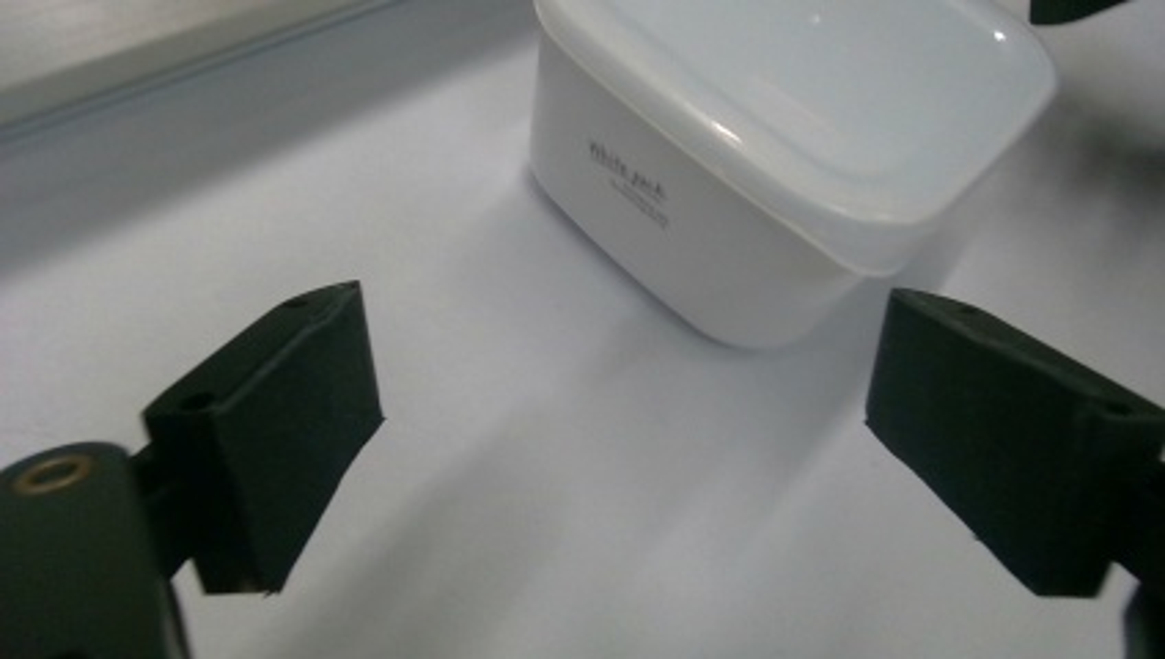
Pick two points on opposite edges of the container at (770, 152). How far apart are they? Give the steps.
True size ≈ 11.2 cm
Edge pixels: (534, 174), (982, 174)
Size in the image = 982 - 534 = 448 px
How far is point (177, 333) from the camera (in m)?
0.14
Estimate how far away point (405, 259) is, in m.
0.17
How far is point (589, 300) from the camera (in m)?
0.17
